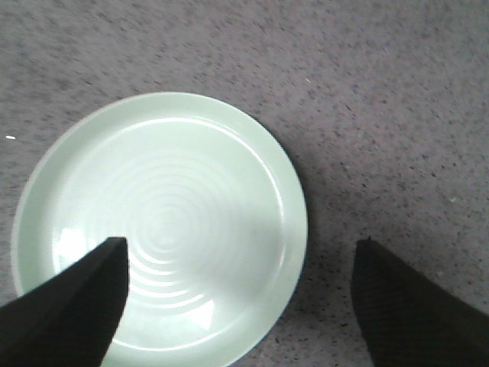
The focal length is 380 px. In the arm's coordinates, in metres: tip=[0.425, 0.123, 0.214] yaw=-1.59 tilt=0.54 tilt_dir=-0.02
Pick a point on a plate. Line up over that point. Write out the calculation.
Plate: pixel (173, 172)
Going straight down, the gripper lands at: (237, 248)
Error right in the picture: about -0.048 m
Error up in the picture: about 0.054 m
Picture right, in the arm's axes = (cos(yaw), sin(yaw)) = (cos(-1.59), sin(-1.59)) = (-0.019, -1.000)
Picture up, in the arm's axes = (-sin(yaw), cos(yaw)) = (1.000, -0.019)
Move = error right * picture right + error up * picture up = -0.048 * (-0.019, -1.000) + 0.054 * (1.000, -0.019) = (0.055, 0.047) m
Goal = tip + move = (0.425, 0.123) + (0.055, 0.047) = (0.480, 0.170) m
Distance to move = sqrt(0.055^2 + 0.047^2) = 0.072 m
Lined up already (within 0.02 m)? 0.072 >= 0.02, so no
